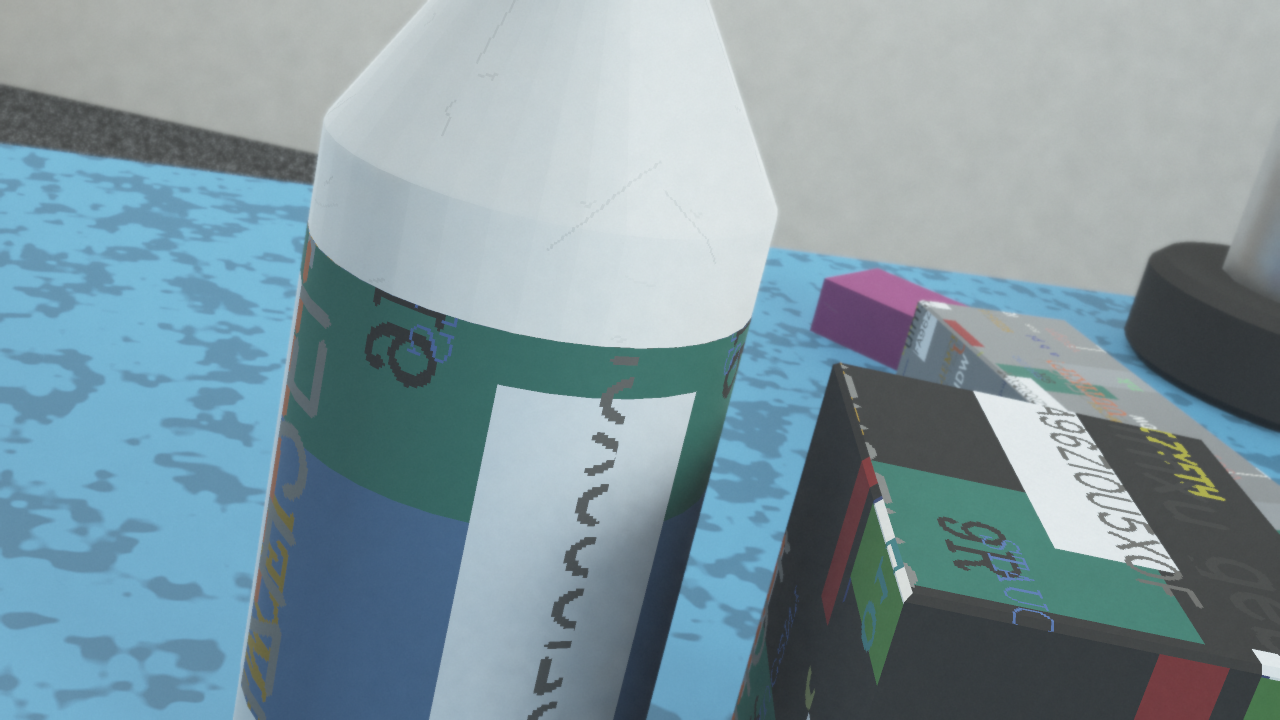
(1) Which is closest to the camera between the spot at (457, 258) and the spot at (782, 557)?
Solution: The spot at (457, 258) is closest.
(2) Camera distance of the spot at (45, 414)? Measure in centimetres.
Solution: About 31.6cm from the camera.
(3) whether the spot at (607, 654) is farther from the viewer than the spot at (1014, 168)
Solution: Nope
